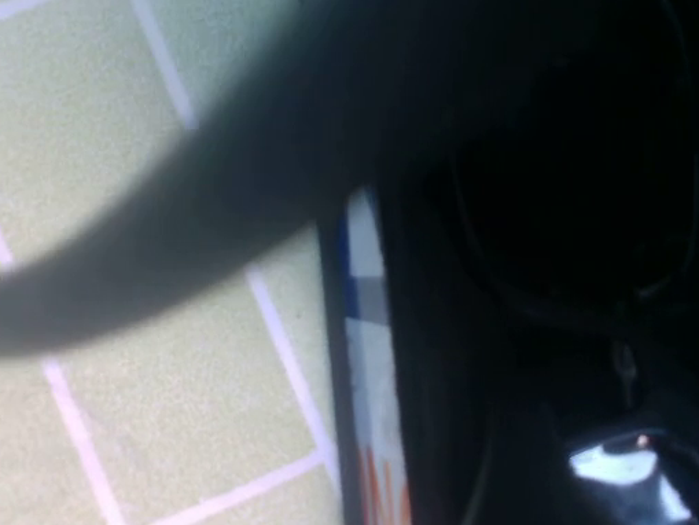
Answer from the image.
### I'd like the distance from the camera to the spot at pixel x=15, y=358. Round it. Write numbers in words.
fifteen centimetres

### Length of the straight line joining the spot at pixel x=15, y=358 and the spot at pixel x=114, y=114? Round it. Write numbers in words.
five centimetres

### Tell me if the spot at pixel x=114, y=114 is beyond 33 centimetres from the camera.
no

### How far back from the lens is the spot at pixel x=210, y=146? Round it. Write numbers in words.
fifteen centimetres

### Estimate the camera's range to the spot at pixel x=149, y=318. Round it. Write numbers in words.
fifteen centimetres

